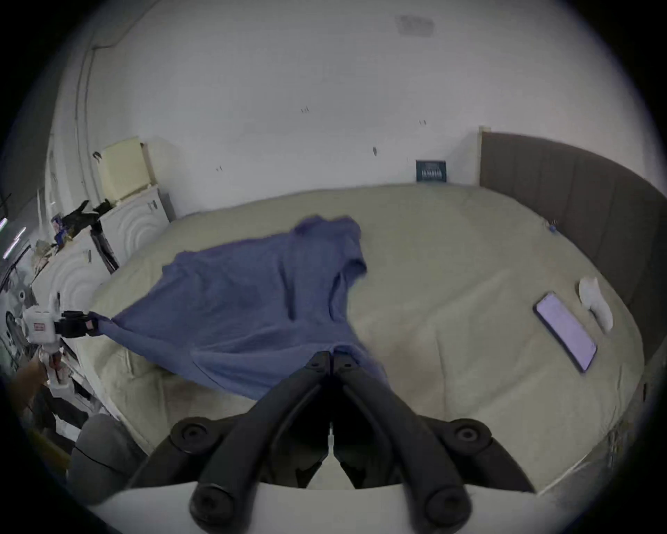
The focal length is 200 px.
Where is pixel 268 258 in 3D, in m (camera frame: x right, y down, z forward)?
(-0.143, -0.019, 0.415)

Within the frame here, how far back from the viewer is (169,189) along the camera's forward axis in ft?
3.833

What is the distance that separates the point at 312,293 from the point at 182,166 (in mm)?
1527

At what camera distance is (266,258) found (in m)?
0.420

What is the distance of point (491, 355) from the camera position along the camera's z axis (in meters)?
0.187

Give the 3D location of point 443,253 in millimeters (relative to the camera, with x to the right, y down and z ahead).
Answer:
(231, -29, 375)

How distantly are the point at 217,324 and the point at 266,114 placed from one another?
1.109 meters

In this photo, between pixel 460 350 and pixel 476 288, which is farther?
pixel 476 288

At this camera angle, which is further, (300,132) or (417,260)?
(300,132)

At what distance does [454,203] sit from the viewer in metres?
0.594

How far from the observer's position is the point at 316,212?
68.5cm

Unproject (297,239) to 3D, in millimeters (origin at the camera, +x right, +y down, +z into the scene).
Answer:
(-87, -66, 465)

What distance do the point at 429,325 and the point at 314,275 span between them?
214 millimetres

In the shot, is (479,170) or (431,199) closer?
(431,199)

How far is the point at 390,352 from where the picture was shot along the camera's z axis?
23.2 centimetres

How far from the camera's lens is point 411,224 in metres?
0.507

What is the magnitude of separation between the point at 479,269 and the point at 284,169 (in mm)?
1070

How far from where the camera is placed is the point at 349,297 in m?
0.323

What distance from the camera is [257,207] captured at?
0.922m

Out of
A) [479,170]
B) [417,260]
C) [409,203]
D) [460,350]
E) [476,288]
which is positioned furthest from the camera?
[479,170]

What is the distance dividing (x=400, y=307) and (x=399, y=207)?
17.54 inches

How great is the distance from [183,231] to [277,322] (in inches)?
38.07

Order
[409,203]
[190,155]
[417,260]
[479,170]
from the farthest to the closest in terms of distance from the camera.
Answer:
[190,155]
[479,170]
[409,203]
[417,260]
